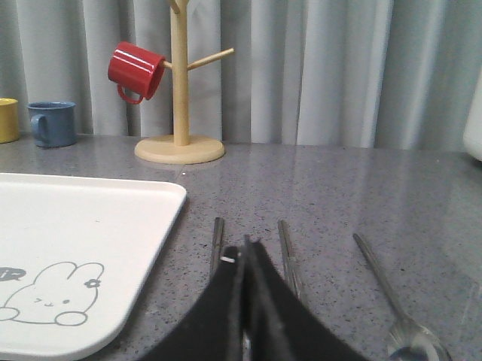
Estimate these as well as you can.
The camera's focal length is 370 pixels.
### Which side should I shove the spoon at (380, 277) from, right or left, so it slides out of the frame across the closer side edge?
left

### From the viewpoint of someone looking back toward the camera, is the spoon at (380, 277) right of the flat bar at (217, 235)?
no

